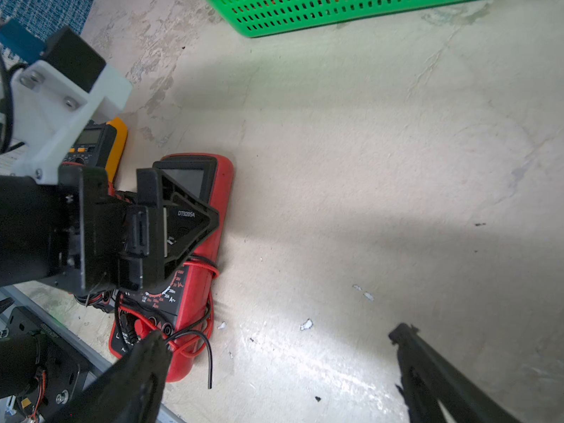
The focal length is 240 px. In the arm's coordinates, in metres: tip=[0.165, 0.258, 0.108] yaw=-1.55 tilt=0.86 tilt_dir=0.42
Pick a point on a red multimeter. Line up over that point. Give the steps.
Red multimeter: at (172, 305)
Spot straight below the gripper: (333, 321)
Offset right in the image ≈ -0.127 m
Offset up in the image ≈ 0.009 m
Image right, in the arm's axes = (cos(yaw), sin(yaw)) = (cos(-1.55), sin(-1.55)) = (0.021, -1.000)
Image up, in the arm's axes = (-sin(yaw), cos(yaw)) = (1.000, 0.021)
Move = offset right × image right + offset up × image up = -0.127 × (0.021, -1.000) + 0.009 × (1.000, 0.021) = (0.006, 0.127) m
New position = tip + move = (0.165, 0.258) + (0.006, 0.127) = (0.171, 0.385) m
Length of the move = √(0.006² + 0.127²) = 0.127 m
Lined up before moving (within 0.02 m)? 0.127 ≥ 0.02, so no
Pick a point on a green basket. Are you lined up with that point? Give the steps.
Green basket: at (259, 18)
Spot straight below the gripper: (333, 321)
Offset right in the image ≈ -0.050 m
Offset up in the image ≈ 0.267 m
Image right, in the arm's axes = (cos(yaw), sin(yaw)) = (cos(-1.55), sin(-1.55)) = (0.021, -1.000)
Image up, in the arm's axes = (-sin(yaw), cos(yaw)) = (1.000, 0.021)
Move = offset right × image right + offset up × image up = -0.050 × (0.021, -1.000) + 0.267 × (1.000, 0.021) = (0.266, 0.056) m
New position = tip + move = (0.165, 0.258) + (0.266, 0.056) = (0.431, 0.314) m
Length of the move = √(0.266² + 0.056²) = 0.272 m
Lined up (within 0.02 m)? 0.272 ≥ 0.02, so no
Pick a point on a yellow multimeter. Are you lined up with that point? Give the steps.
Yellow multimeter: at (97, 149)
Spot straight below the gripper: (333, 321)
Offset right in the image ≈ -0.286 m
Offset up in the image ≈ 0.182 m
Image right, in the arm's axes = (cos(yaw), sin(yaw)) = (cos(-1.55), sin(-1.55)) = (0.021, -1.000)
Image up, in the arm's axes = (-sin(yaw), cos(yaw)) = (1.000, 0.021)
Move = offset right × image right + offset up × image up = -0.286 × (0.021, -1.000) + 0.182 × (1.000, 0.021) = (0.176, 0.290) m
New position = tip + move = (0.165, 0.258) + (0.176, 0.290) = (0.341, 0.548) m
Length of the move = √(0.176² + 0.290²) = 0.339 m
Lined up (within 0.02 m)? 0.339 ≥ 0.02, so no
